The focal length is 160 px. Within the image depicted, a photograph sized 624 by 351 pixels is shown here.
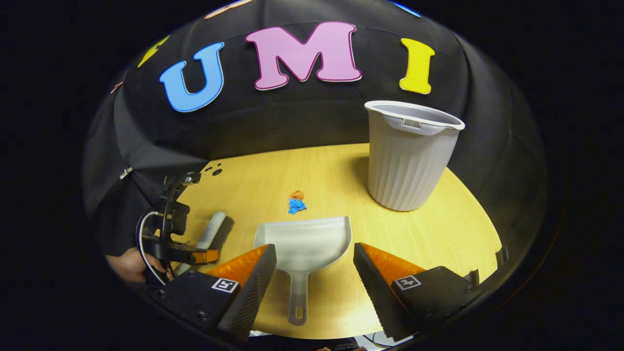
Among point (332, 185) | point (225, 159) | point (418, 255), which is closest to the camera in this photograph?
point (418, 255)

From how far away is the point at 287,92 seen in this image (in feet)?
1.49

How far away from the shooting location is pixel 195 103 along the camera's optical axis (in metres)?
0.40

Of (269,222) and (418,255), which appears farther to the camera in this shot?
(269,222)

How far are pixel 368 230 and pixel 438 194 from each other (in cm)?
26.7

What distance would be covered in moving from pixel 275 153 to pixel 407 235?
61.6 centimetres

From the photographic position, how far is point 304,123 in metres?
0.56

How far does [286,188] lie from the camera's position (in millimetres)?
463

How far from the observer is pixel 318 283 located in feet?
0.73

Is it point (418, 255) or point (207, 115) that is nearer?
point (418, 255)

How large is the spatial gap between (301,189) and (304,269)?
26.0 cm

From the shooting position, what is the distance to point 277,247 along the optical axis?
0.969 ft

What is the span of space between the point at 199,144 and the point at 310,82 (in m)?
0.57

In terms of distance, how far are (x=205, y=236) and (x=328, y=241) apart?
27.5 centimetres

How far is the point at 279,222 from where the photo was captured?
0.36m

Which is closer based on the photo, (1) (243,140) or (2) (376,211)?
(2) (376,211)

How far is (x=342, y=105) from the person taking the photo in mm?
500

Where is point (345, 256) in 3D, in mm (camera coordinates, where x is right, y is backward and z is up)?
(64, -263, -170)

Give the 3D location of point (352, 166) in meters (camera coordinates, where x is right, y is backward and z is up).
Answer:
(0.139, -0.527, 0.048)

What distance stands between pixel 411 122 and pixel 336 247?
11.20 inches

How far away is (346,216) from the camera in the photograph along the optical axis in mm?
332

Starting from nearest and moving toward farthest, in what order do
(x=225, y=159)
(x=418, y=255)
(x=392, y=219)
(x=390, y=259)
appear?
(x=390, y=259) → (x=418, y=255) → (x=392, y=219) → (x=225, y=159)

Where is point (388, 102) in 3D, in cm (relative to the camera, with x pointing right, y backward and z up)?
(19.7, -32.4, 22.6)
